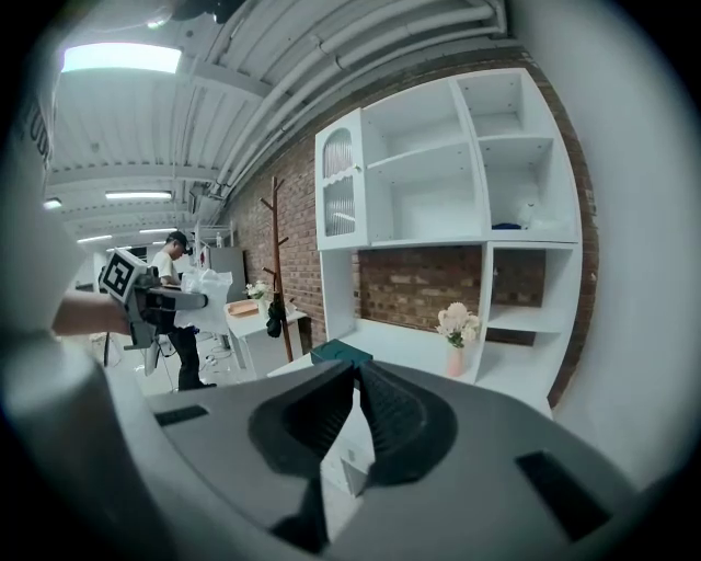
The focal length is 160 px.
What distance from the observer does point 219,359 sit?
69.81 inches

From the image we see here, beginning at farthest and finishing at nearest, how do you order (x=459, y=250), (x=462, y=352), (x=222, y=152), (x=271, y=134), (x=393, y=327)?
(x=222, y=152) → (x=271, y=134) → (x=393, y=327) → (x=459, y=250) → (x=462, y=352)

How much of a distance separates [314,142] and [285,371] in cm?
165.8

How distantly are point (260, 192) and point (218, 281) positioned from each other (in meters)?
2.164

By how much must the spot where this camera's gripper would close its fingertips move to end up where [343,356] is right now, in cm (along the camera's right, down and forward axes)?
(-4.1, 25.8, 53.1)

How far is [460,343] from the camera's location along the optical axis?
0.523m

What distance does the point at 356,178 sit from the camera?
2.000 feet

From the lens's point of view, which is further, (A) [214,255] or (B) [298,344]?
(A) [214,255]

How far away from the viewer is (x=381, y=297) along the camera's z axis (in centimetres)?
99.4

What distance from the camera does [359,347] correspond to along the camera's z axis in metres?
0.825

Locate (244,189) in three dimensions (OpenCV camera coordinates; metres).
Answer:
(-1.761, -1.456, 2.173)

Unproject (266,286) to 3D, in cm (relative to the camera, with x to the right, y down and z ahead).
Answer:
(-73.2, 5.3, 128.0)

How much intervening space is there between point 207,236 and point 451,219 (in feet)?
11.611

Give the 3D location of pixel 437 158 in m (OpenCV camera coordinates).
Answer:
(0.299, -0.442, 0.487)

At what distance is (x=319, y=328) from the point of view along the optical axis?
4.653 feet

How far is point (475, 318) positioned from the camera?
0.448 meters

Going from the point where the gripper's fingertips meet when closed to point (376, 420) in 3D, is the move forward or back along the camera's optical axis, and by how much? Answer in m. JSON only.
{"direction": "back", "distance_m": 0.022}

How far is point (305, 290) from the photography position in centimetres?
146.1

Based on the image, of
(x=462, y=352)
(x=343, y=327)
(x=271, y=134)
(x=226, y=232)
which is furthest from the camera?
(x=226, y=232)

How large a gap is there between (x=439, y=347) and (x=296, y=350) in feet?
3.979

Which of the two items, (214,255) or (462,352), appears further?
(214,255)

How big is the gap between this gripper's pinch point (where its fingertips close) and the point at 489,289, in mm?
512

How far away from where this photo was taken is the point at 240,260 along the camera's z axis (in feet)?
7.403

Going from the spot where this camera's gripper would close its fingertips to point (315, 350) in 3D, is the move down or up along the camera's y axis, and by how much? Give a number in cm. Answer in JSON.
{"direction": "down", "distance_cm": 25.6}

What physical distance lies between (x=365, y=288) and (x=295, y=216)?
95.1cm

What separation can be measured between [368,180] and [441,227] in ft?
1.237

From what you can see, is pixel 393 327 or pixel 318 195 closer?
pixel 318 195
